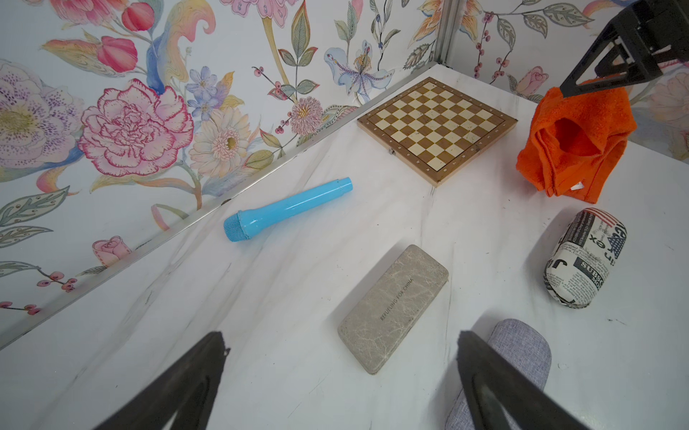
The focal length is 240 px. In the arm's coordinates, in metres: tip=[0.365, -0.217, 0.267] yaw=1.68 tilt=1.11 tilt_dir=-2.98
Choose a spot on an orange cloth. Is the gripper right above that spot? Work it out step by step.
Orange cloth: at (582, 127)
Where the gripper would land: (364, 383)
Gap right in the image ~ 0.321 m
Gap up in the image ~ 0.264 m
Image right, in the arm's axes = (cos(yaw), sin(yaw)) = (cos(1.68), sin(1.68)) = (-0.109, 0.994)
Image up, in the arm's axes = (-sin(yaw), cos(yaw)) = (-0.994, -0.109)
Move = gap right * image right + gap up * image up = 0.321 * (-0.109, 0.994) + 0.264 * (-0.994, -0.109) = (-0.297, 0.290) m
Goal = tip + move = (0.365, -0.217) + (-0.297, 0.290) = (0.068, 0.073) m
Length of the move = sqrt((-0.297)**2 + 0.290**2) = 0.415 m
Lined up (within 0.02 m)? 0.415 >= 0.02, so no
